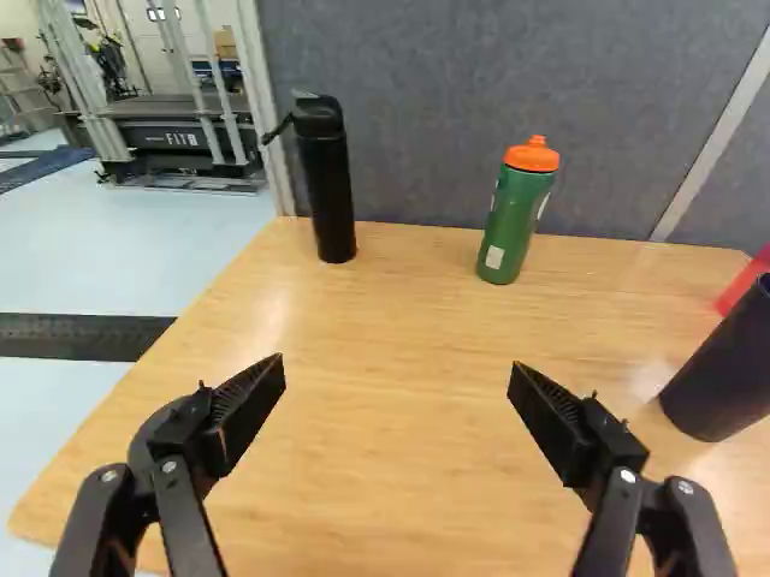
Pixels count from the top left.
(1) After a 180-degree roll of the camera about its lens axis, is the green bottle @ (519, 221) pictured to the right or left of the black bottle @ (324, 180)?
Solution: left
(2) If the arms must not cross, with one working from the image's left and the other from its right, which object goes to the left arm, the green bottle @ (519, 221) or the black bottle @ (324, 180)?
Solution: the black bottle
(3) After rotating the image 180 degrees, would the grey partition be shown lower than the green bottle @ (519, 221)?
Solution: yes
